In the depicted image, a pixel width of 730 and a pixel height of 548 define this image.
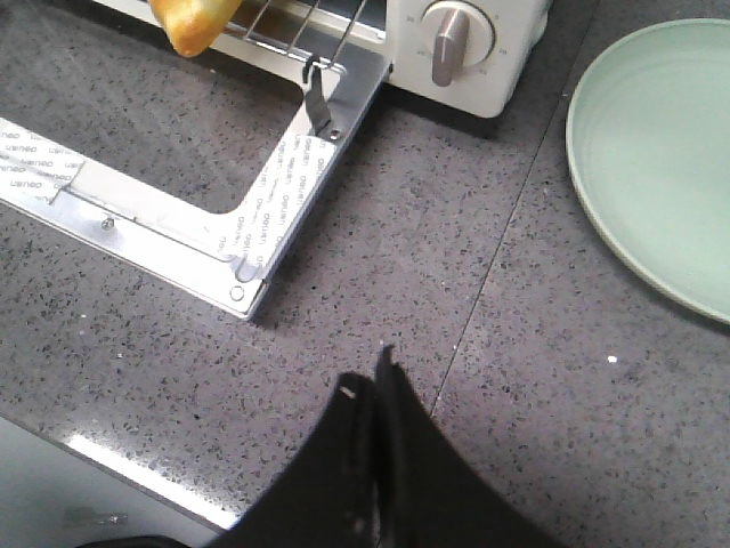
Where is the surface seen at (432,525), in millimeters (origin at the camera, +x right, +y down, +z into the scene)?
(8, 30, 64)

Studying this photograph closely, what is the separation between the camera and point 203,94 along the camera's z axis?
13.66 inches

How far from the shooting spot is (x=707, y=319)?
0.29 meters

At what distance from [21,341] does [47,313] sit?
1.8 centimetres

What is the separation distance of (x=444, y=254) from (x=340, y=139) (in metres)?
0.08

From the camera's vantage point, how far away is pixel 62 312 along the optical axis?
29.0 centimetres

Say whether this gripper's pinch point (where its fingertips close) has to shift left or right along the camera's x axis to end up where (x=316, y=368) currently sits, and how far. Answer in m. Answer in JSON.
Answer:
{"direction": "left", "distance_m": 0.025}

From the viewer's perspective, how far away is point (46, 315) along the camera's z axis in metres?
0.29

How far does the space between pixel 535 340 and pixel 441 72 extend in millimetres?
141

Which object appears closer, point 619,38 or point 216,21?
point 216,21

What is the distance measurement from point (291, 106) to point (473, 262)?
146 millimetres

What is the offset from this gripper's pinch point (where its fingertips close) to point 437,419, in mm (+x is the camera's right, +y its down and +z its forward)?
(34, 44, 155)

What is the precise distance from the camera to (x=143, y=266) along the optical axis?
0.26 metres

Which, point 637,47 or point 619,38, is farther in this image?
point 619,38

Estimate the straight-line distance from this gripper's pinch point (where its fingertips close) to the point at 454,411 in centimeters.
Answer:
16.7

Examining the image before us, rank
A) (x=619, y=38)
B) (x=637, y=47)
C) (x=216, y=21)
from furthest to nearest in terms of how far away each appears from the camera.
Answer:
(x=619, y=38)
(x=637, y=47)
(x=216, y=21)

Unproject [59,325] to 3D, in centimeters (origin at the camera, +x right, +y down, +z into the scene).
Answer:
(-15.3, 3.3, 28.8)

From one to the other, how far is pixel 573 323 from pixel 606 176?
0.09 meters

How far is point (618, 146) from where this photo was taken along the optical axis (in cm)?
32.9

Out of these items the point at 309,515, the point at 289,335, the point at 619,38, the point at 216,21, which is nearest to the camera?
the point at 309,515

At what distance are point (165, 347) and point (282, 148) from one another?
11.7cm

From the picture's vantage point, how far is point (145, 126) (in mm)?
337

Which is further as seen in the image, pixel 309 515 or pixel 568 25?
pixel 568 25

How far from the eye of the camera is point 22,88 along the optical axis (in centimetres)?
34.6

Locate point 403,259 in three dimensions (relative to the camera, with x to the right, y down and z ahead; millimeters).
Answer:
(23, -1, 305)

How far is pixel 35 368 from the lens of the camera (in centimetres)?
27.9

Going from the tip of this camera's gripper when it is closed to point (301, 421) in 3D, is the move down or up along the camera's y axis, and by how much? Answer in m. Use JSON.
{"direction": "down", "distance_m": 0.045}
